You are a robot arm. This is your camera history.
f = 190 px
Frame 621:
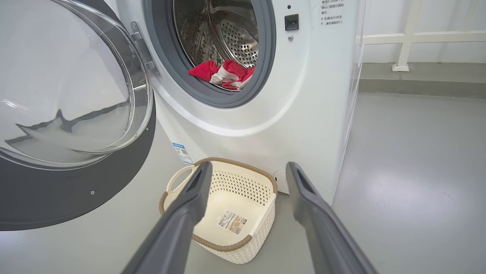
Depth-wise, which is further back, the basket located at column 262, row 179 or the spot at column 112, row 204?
the spot at column 112, row 204
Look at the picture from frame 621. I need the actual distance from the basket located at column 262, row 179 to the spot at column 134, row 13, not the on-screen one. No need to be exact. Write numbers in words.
twenty-one inches
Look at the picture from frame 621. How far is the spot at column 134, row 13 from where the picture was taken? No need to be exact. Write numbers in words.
eighteen inches
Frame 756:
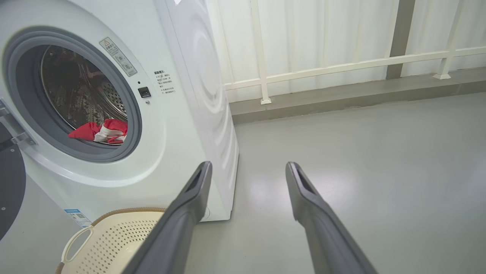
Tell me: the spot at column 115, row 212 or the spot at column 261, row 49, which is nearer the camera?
the spot at column 115, row 212
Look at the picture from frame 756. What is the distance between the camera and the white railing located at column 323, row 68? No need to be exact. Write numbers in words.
forty-five inches
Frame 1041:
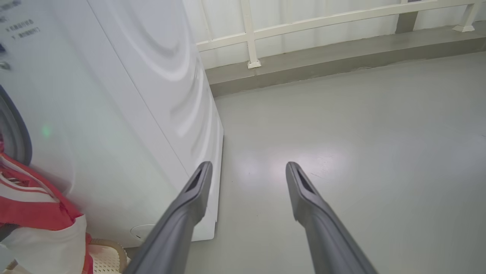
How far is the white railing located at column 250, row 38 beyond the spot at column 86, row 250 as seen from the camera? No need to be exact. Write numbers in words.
twenty-two inches
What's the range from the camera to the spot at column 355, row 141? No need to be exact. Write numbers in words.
twenty-two inches
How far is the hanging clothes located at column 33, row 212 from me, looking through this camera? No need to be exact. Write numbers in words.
ten inches
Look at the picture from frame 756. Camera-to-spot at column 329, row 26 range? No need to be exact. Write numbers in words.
forty-three inches
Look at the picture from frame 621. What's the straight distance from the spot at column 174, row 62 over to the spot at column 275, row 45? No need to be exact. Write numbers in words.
twelve inches
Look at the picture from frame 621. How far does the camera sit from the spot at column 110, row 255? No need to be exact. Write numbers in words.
twenty-two inches
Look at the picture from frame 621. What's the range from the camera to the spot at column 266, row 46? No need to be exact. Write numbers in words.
fourteen inches
